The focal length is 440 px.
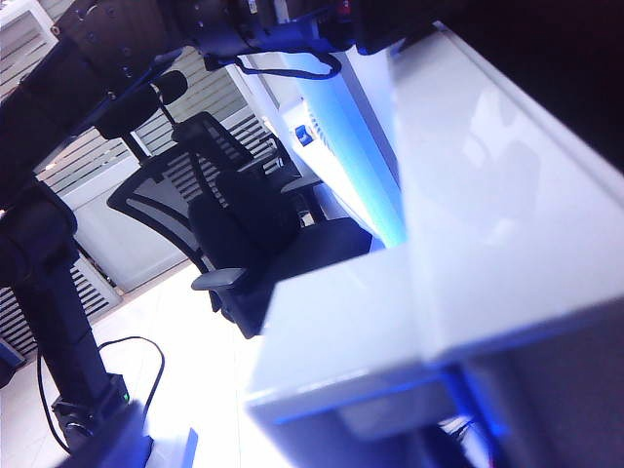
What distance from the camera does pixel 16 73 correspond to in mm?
2293

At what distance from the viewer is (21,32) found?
7.338 feet

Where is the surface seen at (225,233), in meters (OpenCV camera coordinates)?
(-0.313, 0.004, 1.508)

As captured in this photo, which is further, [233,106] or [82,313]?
[233,106]

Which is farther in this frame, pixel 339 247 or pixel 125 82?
pixel 339 247

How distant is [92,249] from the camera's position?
3027mm

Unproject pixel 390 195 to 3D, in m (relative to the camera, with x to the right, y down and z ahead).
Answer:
(0.092, -0.047, 0.561)

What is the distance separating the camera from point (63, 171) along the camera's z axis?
9.082 ft

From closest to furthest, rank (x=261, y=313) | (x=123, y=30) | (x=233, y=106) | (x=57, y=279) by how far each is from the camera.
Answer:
(x=123, y=30) < (x=57, y=279) < (x=261, y=313) < (x=233, y=106)

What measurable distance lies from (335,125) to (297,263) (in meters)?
0.982

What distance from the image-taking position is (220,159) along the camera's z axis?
170.2cm

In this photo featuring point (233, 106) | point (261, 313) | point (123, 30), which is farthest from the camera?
point (233, 106)

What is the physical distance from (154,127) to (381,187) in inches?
88.65

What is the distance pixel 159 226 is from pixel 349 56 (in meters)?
1.105

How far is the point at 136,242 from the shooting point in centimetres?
306.4

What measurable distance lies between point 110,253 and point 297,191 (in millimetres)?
2080

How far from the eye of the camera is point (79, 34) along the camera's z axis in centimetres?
28.2

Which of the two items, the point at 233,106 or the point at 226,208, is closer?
the point at 226,208

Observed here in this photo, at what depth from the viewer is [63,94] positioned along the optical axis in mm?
312

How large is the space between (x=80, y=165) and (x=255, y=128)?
1.142m

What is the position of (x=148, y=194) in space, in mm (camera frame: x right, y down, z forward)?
(-545, -122, 1434)

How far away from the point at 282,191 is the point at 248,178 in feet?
0.463

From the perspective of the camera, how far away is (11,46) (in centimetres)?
224.5
